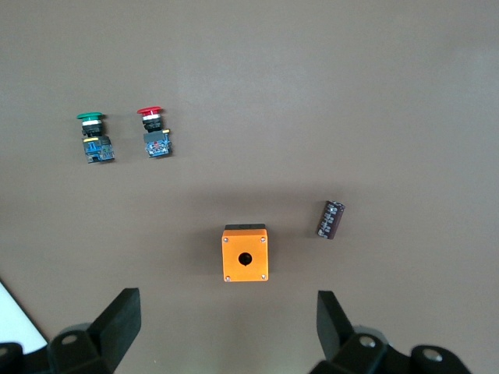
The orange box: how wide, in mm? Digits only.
72
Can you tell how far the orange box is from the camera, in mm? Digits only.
481
